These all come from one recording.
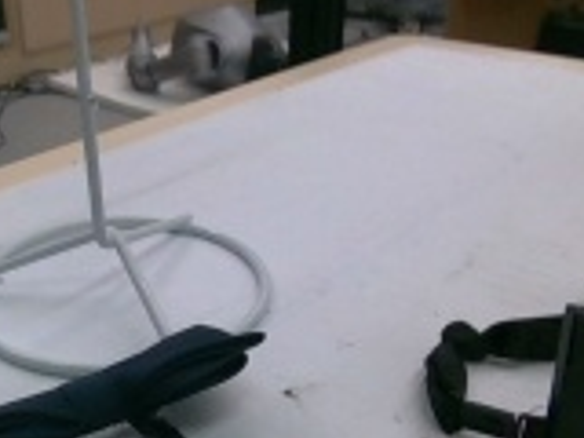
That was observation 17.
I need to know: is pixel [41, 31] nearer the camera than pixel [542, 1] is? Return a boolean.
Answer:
false
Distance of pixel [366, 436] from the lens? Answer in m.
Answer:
0.27
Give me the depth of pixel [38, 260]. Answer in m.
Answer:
0.34
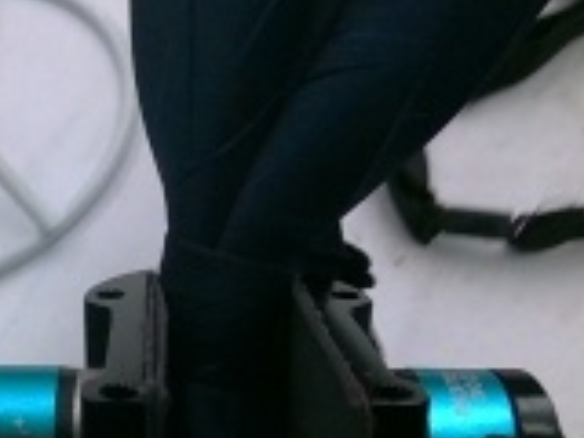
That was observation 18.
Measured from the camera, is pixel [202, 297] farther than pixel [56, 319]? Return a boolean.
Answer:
false
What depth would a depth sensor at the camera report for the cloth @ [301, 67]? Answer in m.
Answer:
0.09
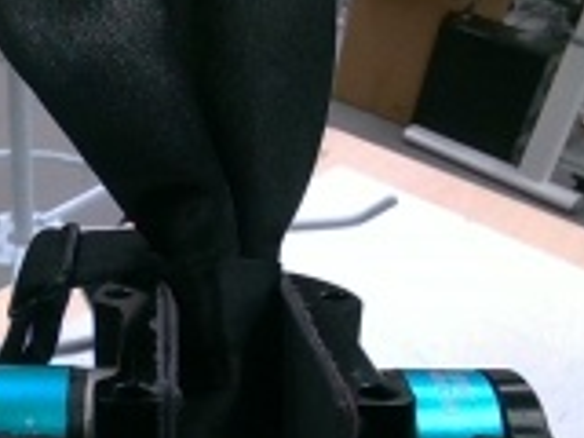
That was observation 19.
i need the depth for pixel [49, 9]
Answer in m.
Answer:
0.08
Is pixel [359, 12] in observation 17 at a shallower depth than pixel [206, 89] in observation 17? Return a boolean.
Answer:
false
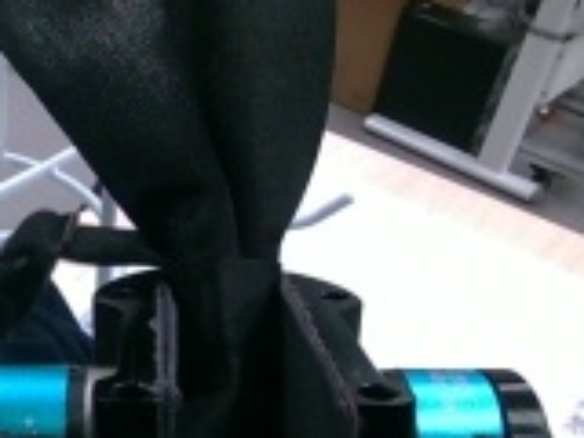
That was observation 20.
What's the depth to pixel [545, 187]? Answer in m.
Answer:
2.21
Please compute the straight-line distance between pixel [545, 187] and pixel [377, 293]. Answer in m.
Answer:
1.76
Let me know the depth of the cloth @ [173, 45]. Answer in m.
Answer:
0.09
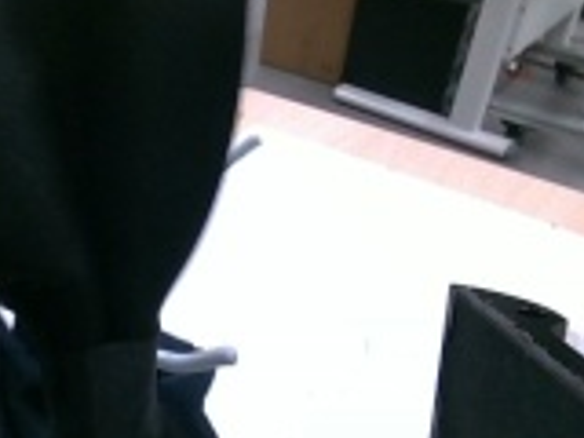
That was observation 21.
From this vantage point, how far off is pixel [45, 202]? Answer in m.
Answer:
0.09
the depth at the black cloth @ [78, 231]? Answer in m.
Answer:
0.09
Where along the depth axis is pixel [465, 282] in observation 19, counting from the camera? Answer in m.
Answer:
0.61
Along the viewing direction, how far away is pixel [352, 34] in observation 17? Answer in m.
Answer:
3.36
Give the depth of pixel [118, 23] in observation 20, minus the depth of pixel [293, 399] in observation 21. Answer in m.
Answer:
-0.34
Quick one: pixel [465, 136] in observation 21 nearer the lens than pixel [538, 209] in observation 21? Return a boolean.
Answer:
false
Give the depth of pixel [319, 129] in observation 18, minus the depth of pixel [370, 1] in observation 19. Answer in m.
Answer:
-2.24
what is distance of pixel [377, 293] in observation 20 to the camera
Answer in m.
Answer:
0.55
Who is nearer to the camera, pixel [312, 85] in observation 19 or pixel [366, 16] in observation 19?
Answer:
pixel [312, 85] in observation 19
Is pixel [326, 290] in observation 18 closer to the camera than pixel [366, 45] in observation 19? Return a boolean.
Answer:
true
